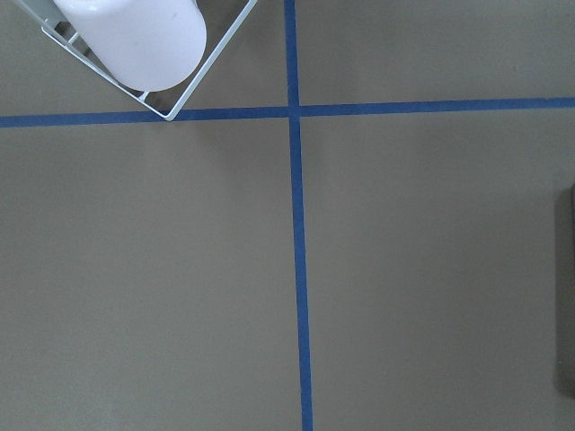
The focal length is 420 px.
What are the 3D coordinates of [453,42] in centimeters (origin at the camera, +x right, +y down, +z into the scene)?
(15.2, -16.1, 38.3)

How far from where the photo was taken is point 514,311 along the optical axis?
0.388 meters

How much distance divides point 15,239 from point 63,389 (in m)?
0.142

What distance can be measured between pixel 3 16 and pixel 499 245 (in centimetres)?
49.6

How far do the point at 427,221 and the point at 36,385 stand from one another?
15.16 inches

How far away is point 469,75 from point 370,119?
100 millimetres

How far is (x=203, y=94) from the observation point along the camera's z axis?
37.7cm

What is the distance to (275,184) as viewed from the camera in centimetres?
38.0

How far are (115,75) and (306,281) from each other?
227mm

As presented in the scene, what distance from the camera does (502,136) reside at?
0.386m

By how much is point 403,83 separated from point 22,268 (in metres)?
0.384

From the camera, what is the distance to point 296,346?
383mm

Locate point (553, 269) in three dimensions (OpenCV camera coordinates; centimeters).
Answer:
(24.8, 4.8, 38.9)

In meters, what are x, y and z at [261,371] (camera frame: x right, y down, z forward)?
(-0.024, 0.140, 0.382)

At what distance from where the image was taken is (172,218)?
1.239 feet

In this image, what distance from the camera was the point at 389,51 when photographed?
1.252 feet

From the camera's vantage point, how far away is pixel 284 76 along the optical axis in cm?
37.9

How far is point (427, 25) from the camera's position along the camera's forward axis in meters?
0.382
